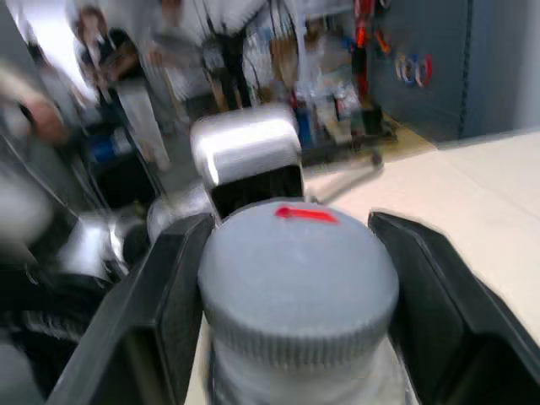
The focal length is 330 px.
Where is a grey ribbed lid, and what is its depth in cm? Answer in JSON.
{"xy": [299, 290], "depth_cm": 7.0}
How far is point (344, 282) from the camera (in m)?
0.07
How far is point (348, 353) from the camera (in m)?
0.07
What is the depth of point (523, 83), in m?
0.86
